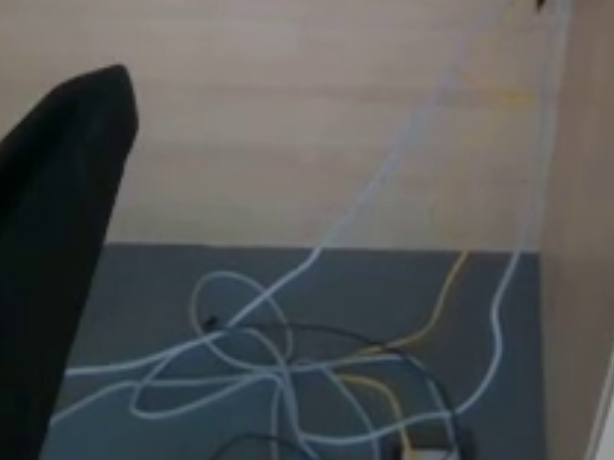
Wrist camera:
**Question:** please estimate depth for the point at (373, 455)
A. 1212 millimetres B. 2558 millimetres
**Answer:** A. 1212 millimetres

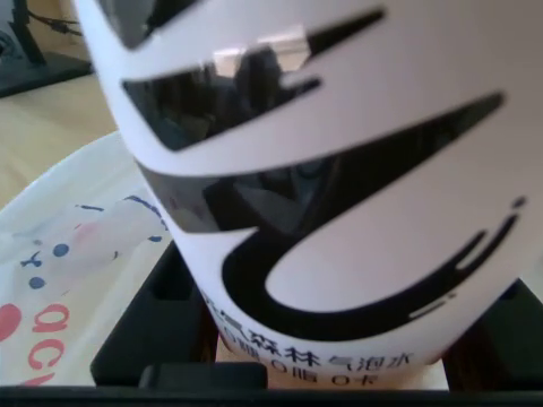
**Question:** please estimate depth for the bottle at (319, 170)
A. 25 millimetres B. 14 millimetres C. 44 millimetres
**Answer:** C. 44 millimetres

